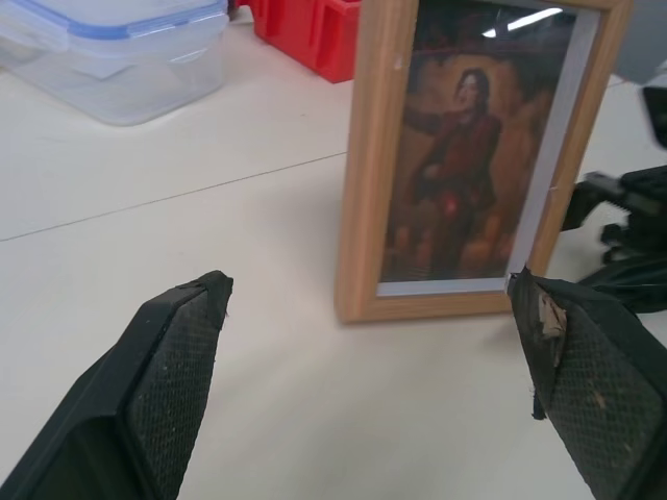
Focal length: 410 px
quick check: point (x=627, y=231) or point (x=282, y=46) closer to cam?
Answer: Point (x=627, y=231).
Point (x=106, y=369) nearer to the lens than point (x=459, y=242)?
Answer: Yes.
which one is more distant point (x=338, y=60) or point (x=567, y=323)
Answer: Point (x=338, y=60).
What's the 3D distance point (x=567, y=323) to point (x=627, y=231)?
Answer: About 9 inches.
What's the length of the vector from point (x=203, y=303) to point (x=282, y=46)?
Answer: About 18 inches.
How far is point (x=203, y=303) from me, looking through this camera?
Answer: About 3 inches.
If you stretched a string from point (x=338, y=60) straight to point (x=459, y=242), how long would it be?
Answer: About 11 inches.
